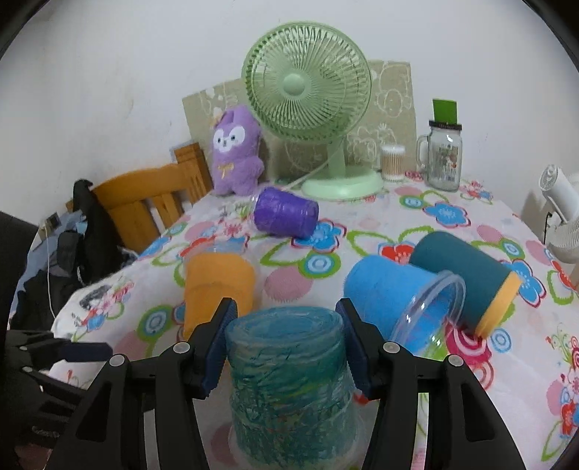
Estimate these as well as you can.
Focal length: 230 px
How far does the camera sit from the surface at column 262, row 66?
[A] 27.5 in
[B] 11.1 in
[C] 43.2 in
[D] 17.5 in
B
depth from camera for the surface at column 305, row 231
[A] 11.7 in
[B] 30.5 in
[C] 18.9 in
A
Please verify whether the lens is less than 30 in from the surface at column 234, row 233.
[A] No
[B] Yes
B
